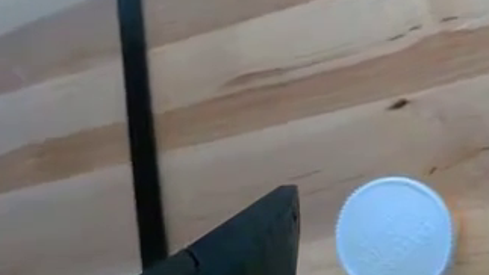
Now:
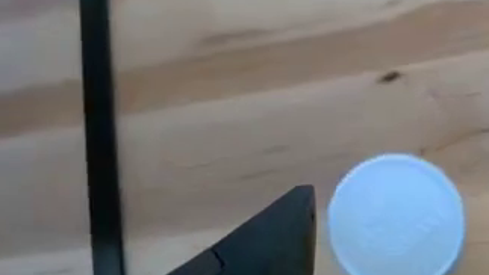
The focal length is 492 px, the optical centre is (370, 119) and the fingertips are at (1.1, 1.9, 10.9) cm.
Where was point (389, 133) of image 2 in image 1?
[400, 156]
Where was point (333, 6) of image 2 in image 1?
[344, 43]
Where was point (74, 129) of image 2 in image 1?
[122, 166]
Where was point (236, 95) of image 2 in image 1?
[261, 129]
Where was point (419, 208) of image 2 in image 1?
[413, 222]
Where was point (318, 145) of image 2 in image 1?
[336, 170]
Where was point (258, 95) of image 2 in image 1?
[280, 128]
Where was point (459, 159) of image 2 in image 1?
[466, 176]
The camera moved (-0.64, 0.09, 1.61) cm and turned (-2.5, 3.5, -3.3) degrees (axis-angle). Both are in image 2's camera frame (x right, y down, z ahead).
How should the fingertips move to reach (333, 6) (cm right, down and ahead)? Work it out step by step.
Match in image 1: (344, 43)
Lens distortion: small
Corrected for the turn = (344, 43) rotated by (2.5, -3.5, 3.3) degrees = (319, 18)
Parallax in x = 319 - 333 = -14 px
Pixels from centre = 319 - 370 = -51 px
Depth = (focal length * move right - pixels from centre * move ahead) / parallax = (492 * (-0.64) - (-51) * 1.61) / (-14) = (-314.88 - (-82.11)) / (-14) = -232.77 / (-14) = 16.6 cm
Right of the camera = (x - centre x) * depth / focal length = (333 - 370) * 16.6 / 492 = -1.2 cm
Down from the camera = (y - centre y) * depth / focal length = (6 - 119) * 16.6 / 492 = -3.8 cm
Offset = (right, down, depth) - fingertips = (-1.2, -3.8, 16.6) - (1.1, 1.9, 10.9) = (-2.3, -5.7, 5.7) cm
Would the fingertips close on that exact spot? no
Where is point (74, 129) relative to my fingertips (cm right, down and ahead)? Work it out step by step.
Match in image 1: (122, 166)
Lens distortion: small
Corrected for the turn = (122, 166) rotated by (2.5, -3.5, 3.3) degrees = (82, 130)
Parallax in x = 82 - 74 = 8 px, too small to triangulate
Depth: about 17.9 cm
Right of the camera = (x - centre x) * depth / focal length = (74 - 370) * 17.9 / 492 = -10.8 cm
Down from the camera = (y - centre y) * depth / focal length = (129 - 119) * 17.9 / 492 = 0.4 cm
Offset = (right, down, depth) - fingertips = (-10.8, 0.4, 17.9) - (1.1, 1.9, 10.9) = (-11.9, -1.5, 7.0) cm
Would the fingertips close on that exact spot? no
